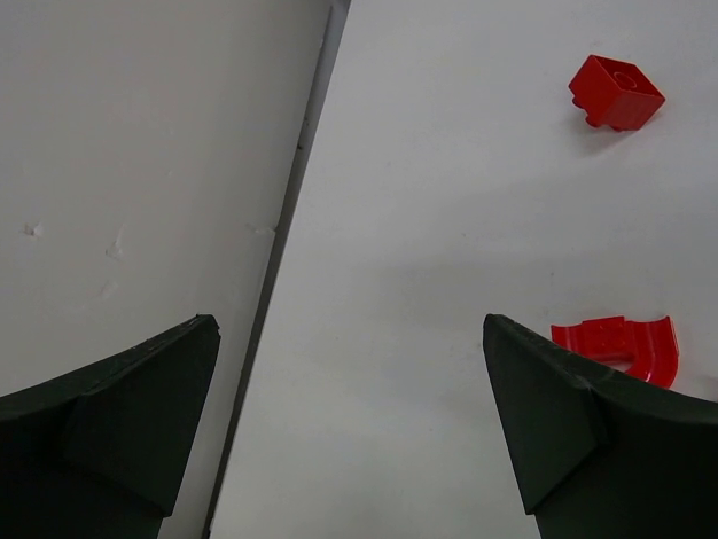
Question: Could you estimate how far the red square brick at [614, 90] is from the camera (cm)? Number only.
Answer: 21.3

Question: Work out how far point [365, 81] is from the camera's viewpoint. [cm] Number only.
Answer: 40.5

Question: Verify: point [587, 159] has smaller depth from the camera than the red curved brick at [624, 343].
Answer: No.

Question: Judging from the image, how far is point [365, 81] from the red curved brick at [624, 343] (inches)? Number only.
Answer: 12.3

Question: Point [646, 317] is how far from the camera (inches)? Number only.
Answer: 7.9

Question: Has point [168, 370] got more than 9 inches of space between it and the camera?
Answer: No.

